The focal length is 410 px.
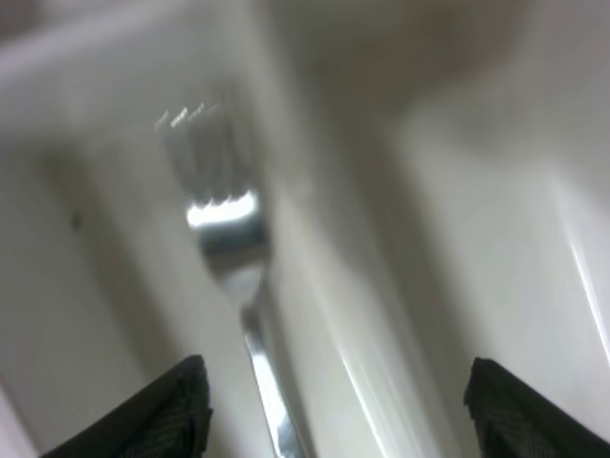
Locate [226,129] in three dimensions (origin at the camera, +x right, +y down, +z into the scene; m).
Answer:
(-0.029, -0.037, 0.155)

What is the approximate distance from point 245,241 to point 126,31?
8.0 cm

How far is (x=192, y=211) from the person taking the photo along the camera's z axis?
6.37 inches

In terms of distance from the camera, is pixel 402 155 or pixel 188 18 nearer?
pixel 188 18

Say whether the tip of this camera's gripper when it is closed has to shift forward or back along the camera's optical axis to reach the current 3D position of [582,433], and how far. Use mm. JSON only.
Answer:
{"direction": "back", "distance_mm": 36}

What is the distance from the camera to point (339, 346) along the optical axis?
0.17 m

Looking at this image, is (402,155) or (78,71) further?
(402,155)

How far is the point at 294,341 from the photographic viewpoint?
166mm

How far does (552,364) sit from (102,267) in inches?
7.37

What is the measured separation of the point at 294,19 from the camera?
0.437 ft

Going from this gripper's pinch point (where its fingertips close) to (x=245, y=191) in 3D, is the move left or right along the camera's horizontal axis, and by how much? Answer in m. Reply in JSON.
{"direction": "left", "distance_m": 0.030}

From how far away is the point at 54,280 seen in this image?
161mm

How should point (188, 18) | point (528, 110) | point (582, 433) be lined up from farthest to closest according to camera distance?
1. point (528, 110)
2. point (188, 18)
3. point (582, 433)

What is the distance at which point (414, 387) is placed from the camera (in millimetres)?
167

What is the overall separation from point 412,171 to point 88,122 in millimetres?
118

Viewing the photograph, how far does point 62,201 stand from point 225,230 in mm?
60

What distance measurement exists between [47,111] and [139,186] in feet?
0.13

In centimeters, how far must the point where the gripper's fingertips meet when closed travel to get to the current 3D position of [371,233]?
7.7

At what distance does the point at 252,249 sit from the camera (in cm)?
16.3

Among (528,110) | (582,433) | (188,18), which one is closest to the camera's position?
(582,433)

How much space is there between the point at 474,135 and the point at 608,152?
0.05 meters

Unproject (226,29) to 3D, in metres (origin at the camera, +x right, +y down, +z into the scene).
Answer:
(-0.022, -0.057, 0.120)

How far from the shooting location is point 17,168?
0.517ft

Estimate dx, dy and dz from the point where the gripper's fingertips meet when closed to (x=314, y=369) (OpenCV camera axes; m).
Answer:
(-0.003, 0.022, 0.072)

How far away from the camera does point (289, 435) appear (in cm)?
16.9

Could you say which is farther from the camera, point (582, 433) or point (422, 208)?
point (422, 208)

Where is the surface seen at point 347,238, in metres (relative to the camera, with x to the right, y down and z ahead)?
(0.017, 0.004, 0.161)
